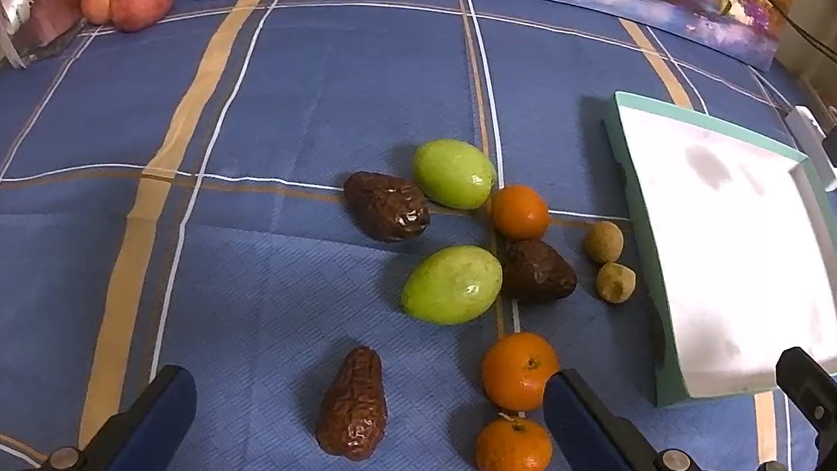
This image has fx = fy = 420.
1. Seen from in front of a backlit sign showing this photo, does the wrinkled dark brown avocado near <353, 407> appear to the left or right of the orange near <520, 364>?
left
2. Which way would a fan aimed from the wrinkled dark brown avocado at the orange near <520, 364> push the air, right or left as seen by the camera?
right
